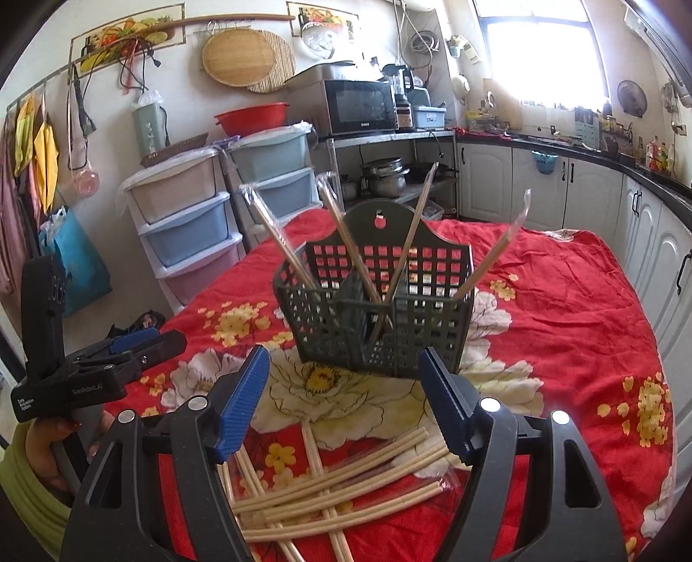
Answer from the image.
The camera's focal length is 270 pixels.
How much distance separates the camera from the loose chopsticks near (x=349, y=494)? Roughly 156mm.
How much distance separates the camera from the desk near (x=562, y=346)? Roughly 220mm.
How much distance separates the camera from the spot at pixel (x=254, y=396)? Roughly 96mm.
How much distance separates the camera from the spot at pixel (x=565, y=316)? Roughly 256mm.
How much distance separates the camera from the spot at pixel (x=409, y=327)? Roughly 213mm.
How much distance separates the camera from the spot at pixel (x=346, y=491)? Roughly 160mm.
